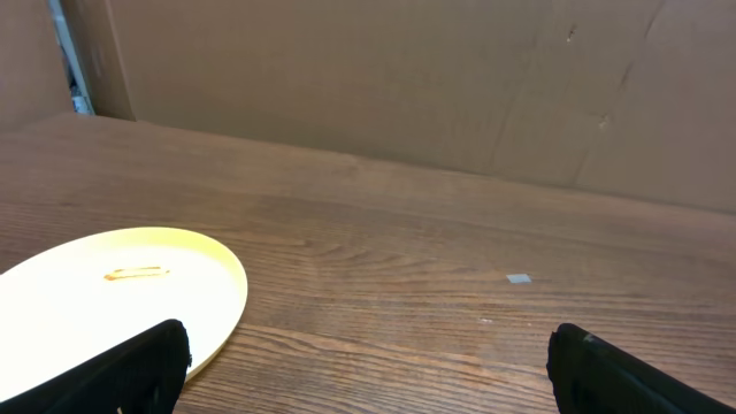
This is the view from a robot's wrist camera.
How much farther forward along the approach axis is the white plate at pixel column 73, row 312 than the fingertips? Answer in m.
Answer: The white plate at pixel column 73, row 312: 0.148 meters.
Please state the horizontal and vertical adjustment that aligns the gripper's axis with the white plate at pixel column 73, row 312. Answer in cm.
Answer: Move 22.8 centimeters left and 12.5 centimeters down.
